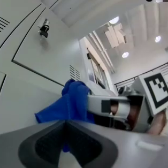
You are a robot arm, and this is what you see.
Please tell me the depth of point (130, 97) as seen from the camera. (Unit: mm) About 122 millimeters from the camera.
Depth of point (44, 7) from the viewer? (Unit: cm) Looks like 27.8 centimeters.
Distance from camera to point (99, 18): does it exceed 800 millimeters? yes
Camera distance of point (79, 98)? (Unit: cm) Estimated at 12.3 centimeters.
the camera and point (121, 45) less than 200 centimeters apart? no
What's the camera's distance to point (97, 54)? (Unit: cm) The depth is 485.4 centimeters.
